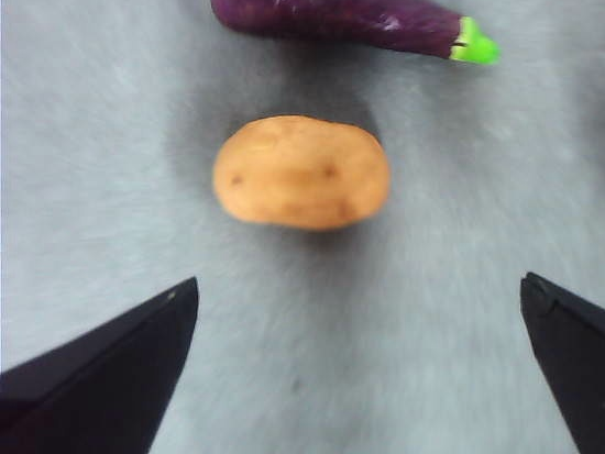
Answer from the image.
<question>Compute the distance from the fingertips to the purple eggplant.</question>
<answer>Distance is 206 mm.</answer>
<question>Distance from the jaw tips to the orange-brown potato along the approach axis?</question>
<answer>126 mm.</answer>
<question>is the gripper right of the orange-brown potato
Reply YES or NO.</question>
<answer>YES</answer>
